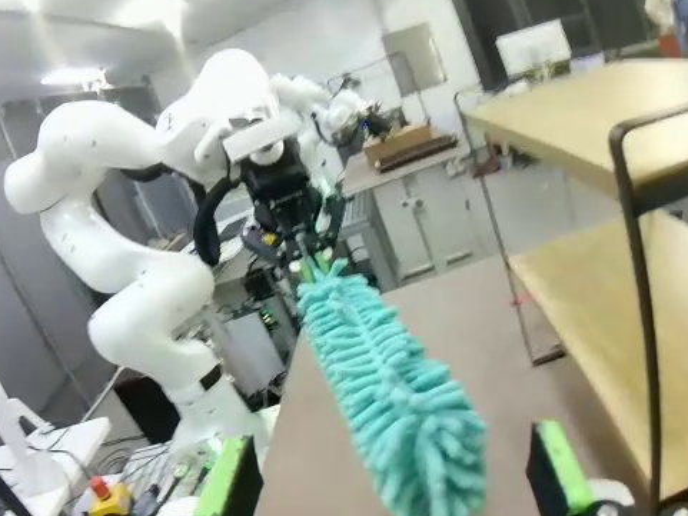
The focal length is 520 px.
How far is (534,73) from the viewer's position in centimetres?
476.2

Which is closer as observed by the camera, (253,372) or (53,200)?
(53,200)

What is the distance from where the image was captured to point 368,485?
55.8cm

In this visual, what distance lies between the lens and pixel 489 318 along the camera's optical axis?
801 mm

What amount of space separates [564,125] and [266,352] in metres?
2.396

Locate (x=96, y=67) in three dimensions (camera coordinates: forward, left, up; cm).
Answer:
(406.4, 223.3, 173.2)

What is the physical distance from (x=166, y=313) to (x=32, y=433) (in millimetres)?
683

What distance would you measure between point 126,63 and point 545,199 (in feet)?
13.005

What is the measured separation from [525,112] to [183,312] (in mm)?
676

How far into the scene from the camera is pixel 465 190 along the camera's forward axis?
4.469 m

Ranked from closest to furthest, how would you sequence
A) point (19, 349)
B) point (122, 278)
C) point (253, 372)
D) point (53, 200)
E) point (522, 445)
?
1. point (522, 445)
2. point (53, 200)
3. point (122, 278)
4. point (253, 372)
5. point (19, 349)

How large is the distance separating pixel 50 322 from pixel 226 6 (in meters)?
3.152

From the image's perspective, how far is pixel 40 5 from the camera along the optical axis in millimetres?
2467

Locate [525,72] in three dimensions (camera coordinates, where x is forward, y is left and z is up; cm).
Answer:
(476.8, -180.9, 191.1)

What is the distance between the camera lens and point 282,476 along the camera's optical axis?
630 mm

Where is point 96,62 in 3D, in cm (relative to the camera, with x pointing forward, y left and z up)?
(394.3, 217.4, 173.6)

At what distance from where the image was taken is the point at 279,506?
22.70 inches

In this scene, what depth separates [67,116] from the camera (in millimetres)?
694

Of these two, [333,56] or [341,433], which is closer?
[341,433]

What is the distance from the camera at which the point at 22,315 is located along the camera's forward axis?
3370mm

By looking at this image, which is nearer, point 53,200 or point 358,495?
point 358,495

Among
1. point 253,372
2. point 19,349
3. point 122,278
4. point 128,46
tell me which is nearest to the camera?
point 122,278

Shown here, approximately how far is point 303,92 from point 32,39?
2.096 meters
